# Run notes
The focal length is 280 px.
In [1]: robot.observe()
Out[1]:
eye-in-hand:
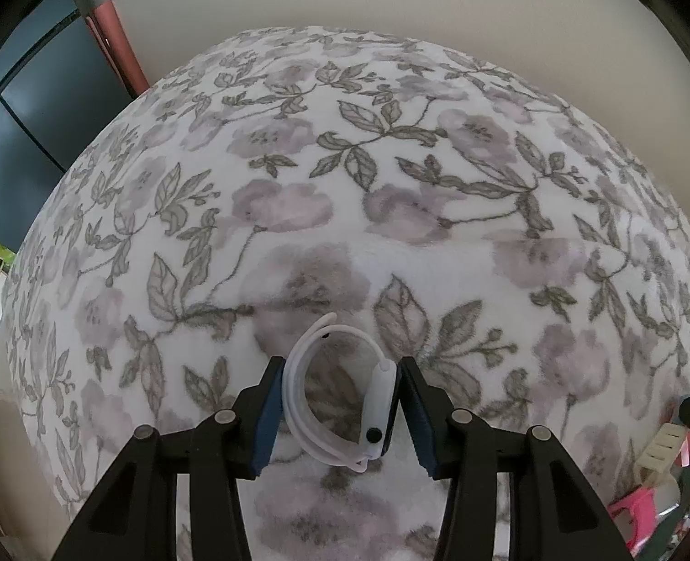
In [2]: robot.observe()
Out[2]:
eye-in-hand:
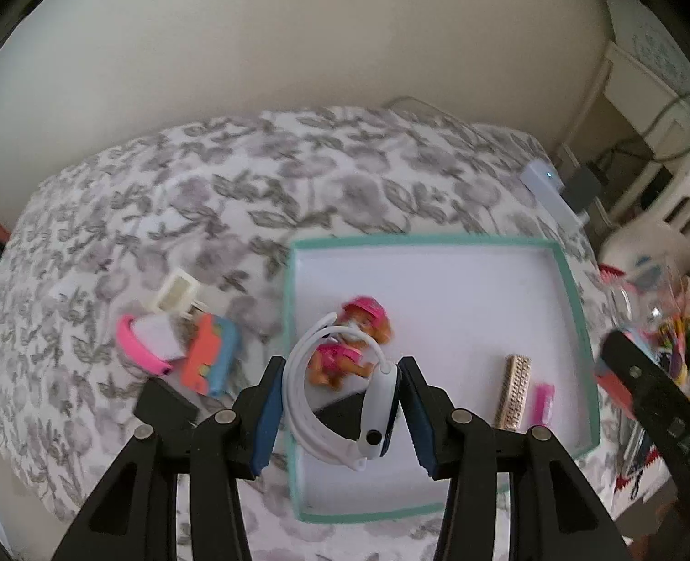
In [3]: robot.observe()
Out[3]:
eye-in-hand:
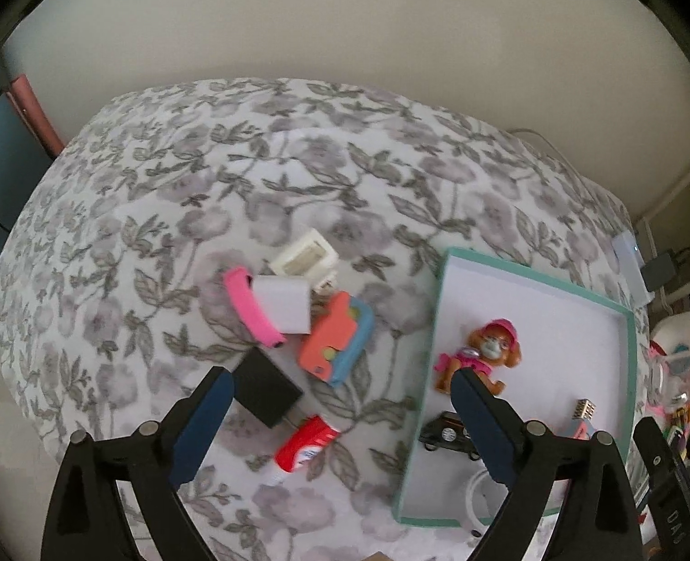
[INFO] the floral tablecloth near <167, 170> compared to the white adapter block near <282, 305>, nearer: The white adapter block.
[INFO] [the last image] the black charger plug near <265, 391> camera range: 18.4 centimeters.
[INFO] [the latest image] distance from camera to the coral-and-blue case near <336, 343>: 20.8 centimeters.
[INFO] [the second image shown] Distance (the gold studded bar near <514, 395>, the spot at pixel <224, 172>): 40.9 centimeters.
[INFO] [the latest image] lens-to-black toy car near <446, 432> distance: 16.8 centimeters.
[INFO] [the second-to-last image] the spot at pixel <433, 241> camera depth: 25.2 centimeters.
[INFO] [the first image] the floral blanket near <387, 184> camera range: 17.0 centimeters.
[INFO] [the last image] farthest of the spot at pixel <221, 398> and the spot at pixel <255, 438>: The spot at pixel <255, 438>.
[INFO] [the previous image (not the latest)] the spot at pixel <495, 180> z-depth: 32.5 centimeters.
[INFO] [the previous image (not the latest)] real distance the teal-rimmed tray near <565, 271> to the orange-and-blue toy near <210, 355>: 36.4 centimeters.
